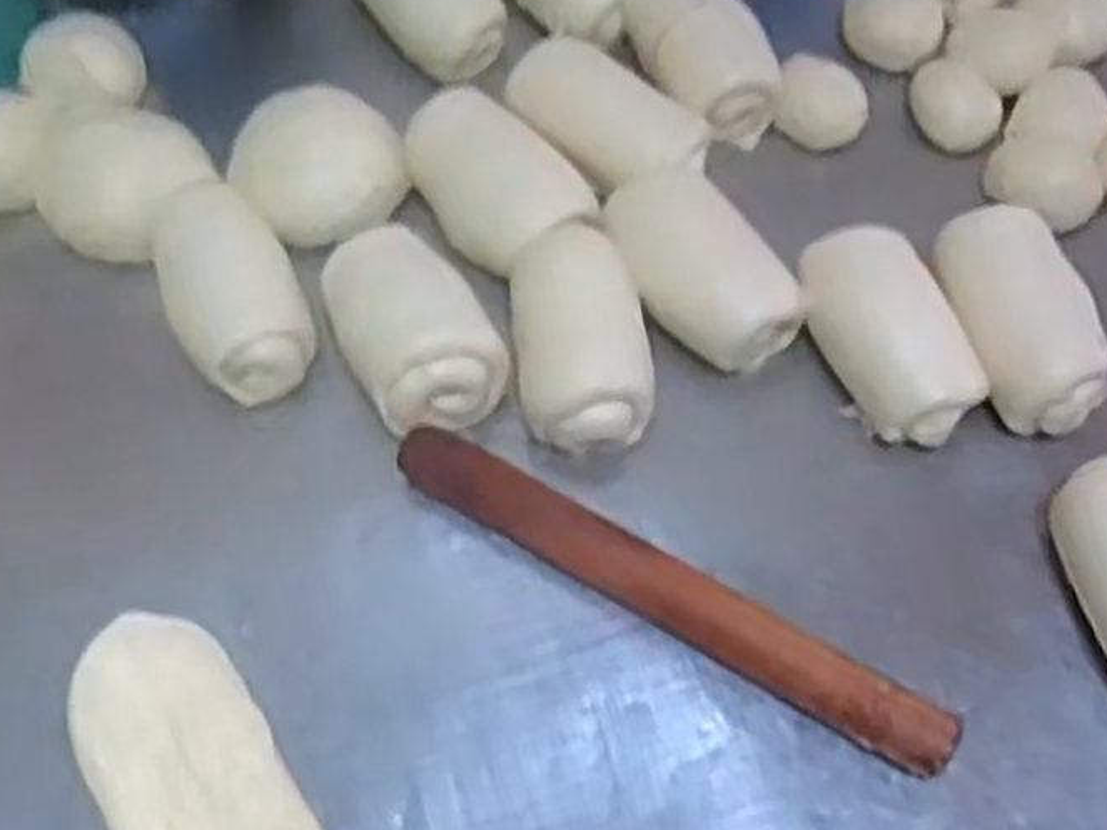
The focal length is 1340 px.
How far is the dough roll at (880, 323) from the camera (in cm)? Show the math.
Endpoints: (826, 234), (947, 441)
Real size ≈ 10.5 cm
Size in pixels = √((947 − 826)² + (441 − 234)²) = 240 px
Depth = focal length × real size ÷ size in pixels = 1340 × 10.5 ÷ 240 = 58.6 cm
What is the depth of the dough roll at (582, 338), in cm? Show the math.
Endpoints: (568, 223), (591, 453)
Real size ≈ 9.9 cm
Size in pixels = √((591 − 568)² + (453 − 223)²) = 231 px
Depth = focal length × real size ÷ size in pixels = 1340 × 9.9 ÷ 231 = 57.4 cm
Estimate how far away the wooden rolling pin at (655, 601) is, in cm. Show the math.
Endpoints: (400, 443), (952, 755)
Real size ≈ 24.9 cm
Size in pixels = √((952 − 400)² + (755 − 443)²) = 634 px
Depth = focal length × real size ÷ size in pixels = 1340 × 24.9 ÷ 634 = 52.6 cm
